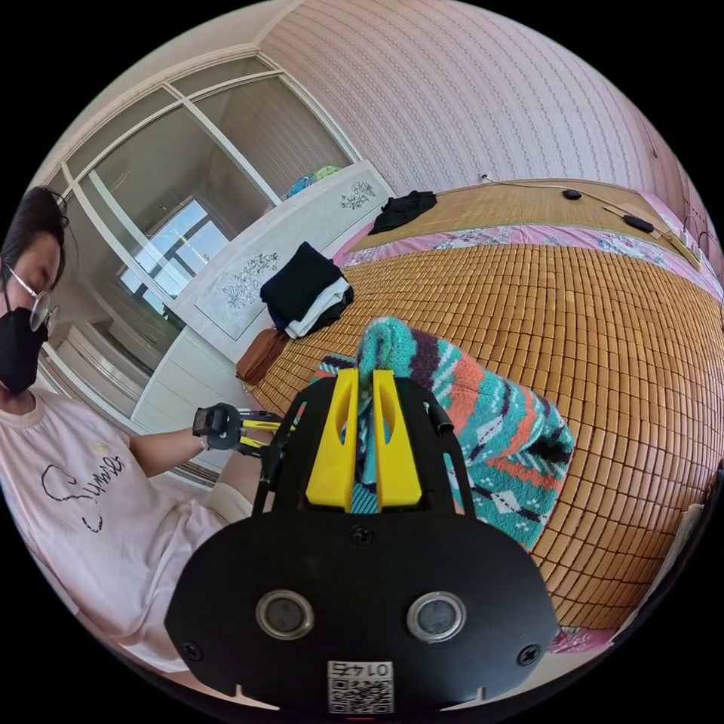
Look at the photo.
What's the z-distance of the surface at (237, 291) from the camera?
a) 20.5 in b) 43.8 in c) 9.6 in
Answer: b) 43.8 in
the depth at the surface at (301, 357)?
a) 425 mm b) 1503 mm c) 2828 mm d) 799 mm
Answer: d) 799 mm
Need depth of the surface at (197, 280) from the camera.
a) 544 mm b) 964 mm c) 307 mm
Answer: b) 964 mm
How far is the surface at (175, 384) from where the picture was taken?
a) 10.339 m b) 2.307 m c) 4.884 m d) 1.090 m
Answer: d) 1.090 m
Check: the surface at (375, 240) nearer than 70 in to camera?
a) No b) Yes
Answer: b) Yes
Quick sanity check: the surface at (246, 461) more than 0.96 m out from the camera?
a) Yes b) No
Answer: b) No
